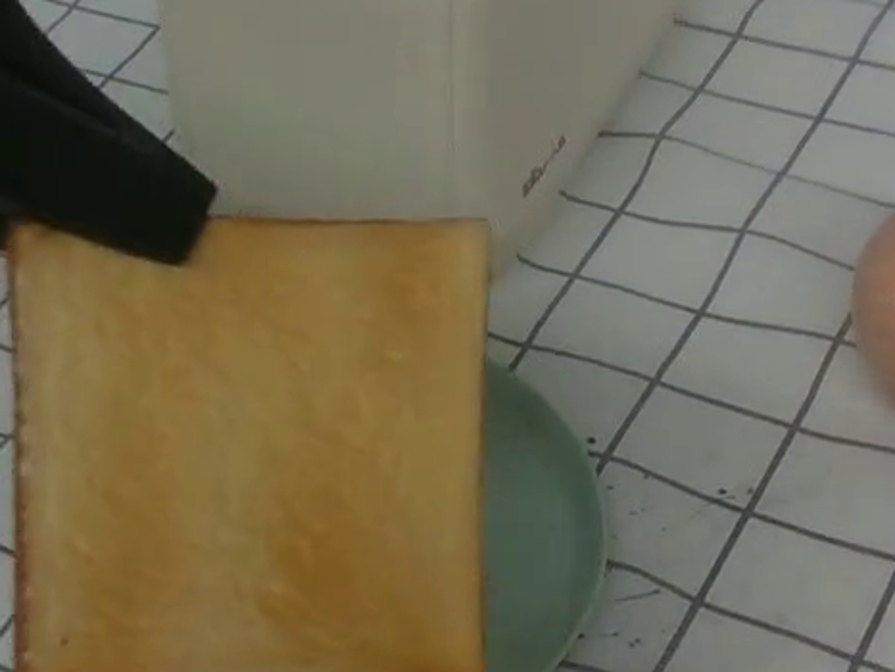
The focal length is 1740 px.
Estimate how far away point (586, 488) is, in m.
0.551
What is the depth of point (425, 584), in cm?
43.2
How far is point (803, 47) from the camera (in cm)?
70.7
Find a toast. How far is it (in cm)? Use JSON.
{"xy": [244, 384], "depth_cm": 42.6}
